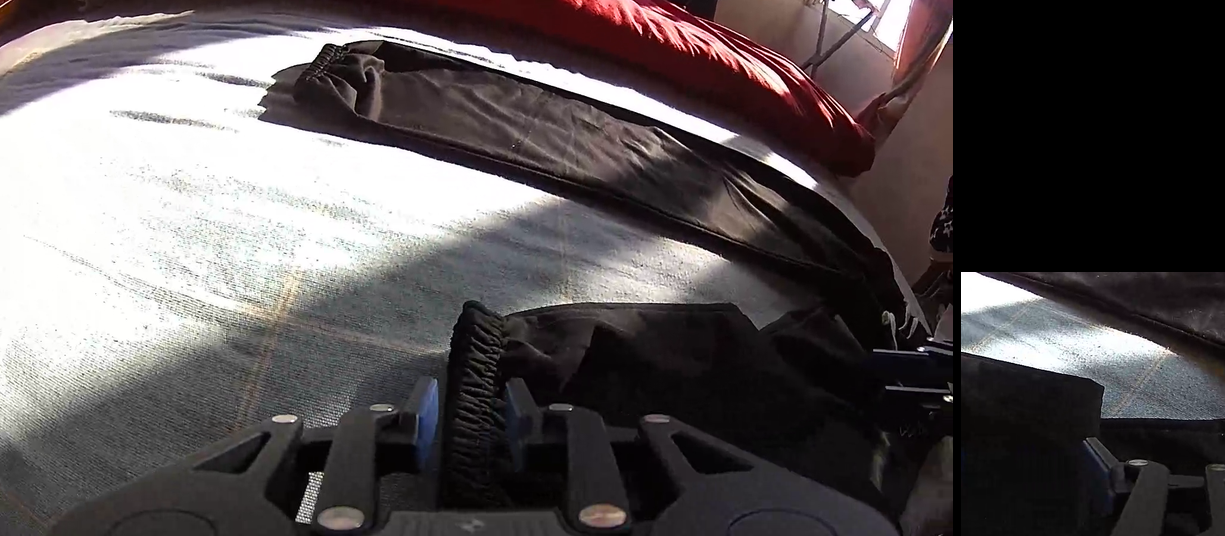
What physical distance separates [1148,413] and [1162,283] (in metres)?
0.176

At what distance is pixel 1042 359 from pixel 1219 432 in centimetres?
16.7

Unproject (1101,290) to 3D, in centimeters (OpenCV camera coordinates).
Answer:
(1.0, -12.0, 37.9)

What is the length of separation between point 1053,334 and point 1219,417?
0.579 ft

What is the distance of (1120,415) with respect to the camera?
0.280m

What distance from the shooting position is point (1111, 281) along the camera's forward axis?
0.397m

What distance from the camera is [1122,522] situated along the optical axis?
2.89 inches

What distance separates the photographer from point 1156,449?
0.252 metres

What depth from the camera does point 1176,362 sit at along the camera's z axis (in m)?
0.307

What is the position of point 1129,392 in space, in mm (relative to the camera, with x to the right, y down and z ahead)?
(29, -9, 292)

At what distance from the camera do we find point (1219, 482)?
89mm

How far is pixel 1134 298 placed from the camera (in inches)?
14.46

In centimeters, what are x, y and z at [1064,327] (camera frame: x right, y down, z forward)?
(-2.7, -7.4, 35.3)

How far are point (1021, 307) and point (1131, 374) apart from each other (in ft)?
0.518

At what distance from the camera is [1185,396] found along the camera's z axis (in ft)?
0.930

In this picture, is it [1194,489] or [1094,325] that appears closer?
[1194,489]

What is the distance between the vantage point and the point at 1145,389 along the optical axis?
29.1cm

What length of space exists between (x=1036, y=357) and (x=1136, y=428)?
0.404ft
